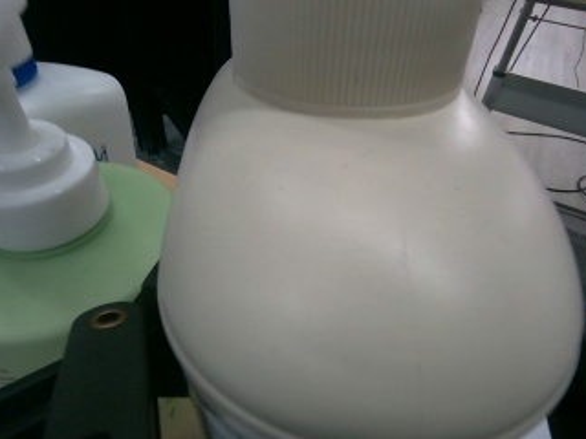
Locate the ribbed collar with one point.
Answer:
(352, 59)

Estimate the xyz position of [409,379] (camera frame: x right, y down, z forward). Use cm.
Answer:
(1.6, 2.1, 5.3)

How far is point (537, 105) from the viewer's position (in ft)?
4.412

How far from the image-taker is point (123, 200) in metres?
0.149

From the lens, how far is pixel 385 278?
0.182 feet

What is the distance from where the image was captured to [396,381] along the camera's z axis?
5.3 centimetres

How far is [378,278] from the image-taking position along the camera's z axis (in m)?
0.056

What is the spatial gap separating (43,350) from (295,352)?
0.312 ft

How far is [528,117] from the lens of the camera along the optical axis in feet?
4.549

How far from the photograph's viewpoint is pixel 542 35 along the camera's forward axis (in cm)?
258.4

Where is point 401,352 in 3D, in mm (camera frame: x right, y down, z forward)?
(15, 18, 53)

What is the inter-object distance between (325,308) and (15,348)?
0.101m

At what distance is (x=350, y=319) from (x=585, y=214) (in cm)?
172.8

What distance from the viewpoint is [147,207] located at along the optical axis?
14.8 cm
